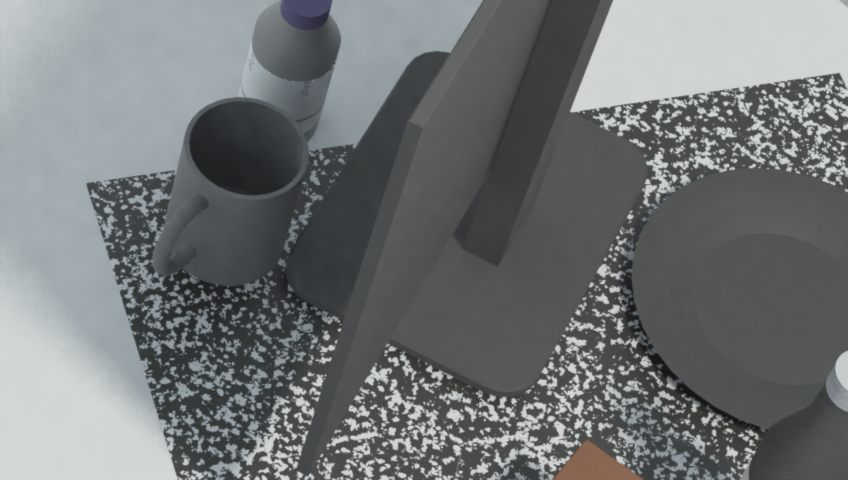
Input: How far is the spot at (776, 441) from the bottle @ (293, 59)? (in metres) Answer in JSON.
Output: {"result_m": 0.39}
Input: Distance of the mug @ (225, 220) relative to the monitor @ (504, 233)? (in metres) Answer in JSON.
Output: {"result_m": 0.18}
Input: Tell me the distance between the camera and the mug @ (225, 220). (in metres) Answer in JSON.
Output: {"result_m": 1.90}
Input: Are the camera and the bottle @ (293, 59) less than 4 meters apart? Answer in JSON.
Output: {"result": true}
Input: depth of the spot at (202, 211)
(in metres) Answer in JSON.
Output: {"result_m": 1.90}
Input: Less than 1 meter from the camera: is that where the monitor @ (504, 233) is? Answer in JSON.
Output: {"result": false}
